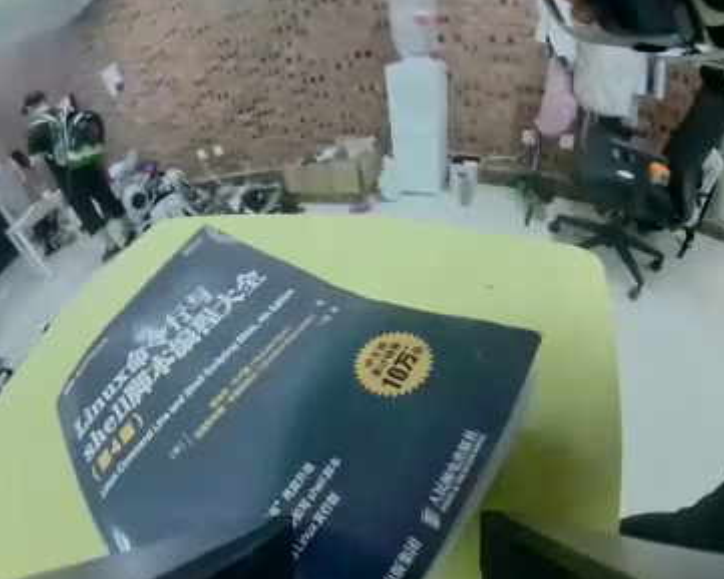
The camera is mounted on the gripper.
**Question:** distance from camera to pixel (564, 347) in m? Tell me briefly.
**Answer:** Approximately 0.18 meters.

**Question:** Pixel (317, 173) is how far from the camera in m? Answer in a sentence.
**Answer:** Its depth is about 2.31 meters.

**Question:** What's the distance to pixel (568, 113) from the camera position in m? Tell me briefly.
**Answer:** Roughly 1.40 meters from the viewpoint.

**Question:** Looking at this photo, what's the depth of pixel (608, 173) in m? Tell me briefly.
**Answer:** 1.15 meters, roughly.

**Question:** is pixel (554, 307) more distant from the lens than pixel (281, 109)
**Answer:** no

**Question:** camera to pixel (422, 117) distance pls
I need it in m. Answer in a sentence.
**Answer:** The camera is 1.96 meters from pixel (422, 117).

